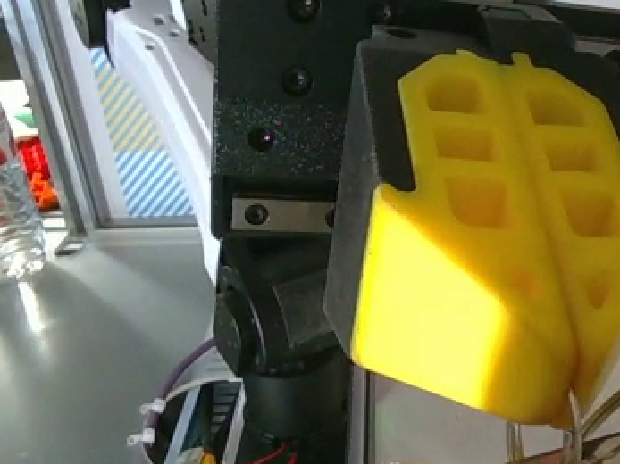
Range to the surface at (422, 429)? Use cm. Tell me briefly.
Approximately 45.5 centimetres.

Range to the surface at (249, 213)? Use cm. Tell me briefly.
Approximately 17.2 centimetres.

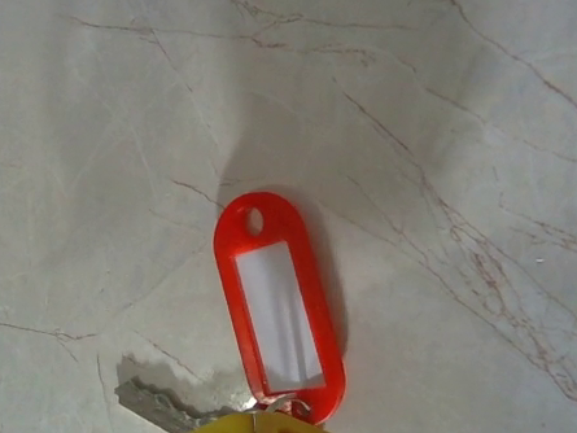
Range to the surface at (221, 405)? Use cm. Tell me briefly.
Approximately 11.1 centimetres.

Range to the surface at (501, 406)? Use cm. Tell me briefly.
Approximately 9.1 centimetres.

